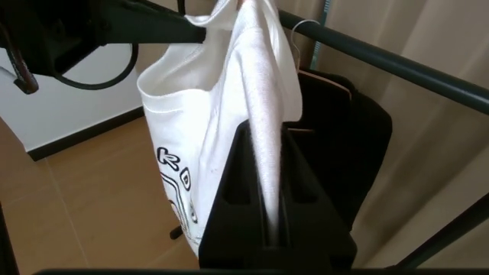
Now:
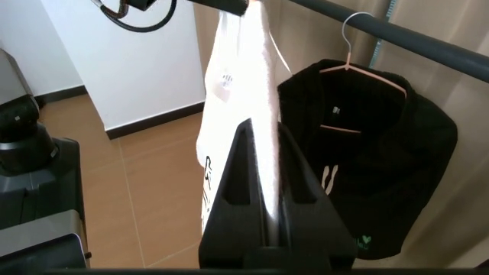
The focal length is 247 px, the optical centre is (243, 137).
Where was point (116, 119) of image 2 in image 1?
[38, 138]
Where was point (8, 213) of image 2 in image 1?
out of view
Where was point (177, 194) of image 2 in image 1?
[127, 210]
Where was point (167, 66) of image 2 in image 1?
[96, 71]
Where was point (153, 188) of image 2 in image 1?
[99, 208]
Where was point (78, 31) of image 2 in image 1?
out of view
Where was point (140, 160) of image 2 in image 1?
[78, 179]
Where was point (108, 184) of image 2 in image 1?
[41, 213]
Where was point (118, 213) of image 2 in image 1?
[58, 244]
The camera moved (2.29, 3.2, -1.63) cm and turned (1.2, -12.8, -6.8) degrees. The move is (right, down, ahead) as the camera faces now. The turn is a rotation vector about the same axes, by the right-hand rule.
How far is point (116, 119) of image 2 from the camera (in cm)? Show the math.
Same point in image 1: (38, 138)
Lens distortion: too large to triangulate
Estimated depth ≈ 184.3 cm
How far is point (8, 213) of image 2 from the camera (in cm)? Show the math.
Same point in image 1: out of view, so can't triangulate
Estimated depth ≈ 41.3 cm
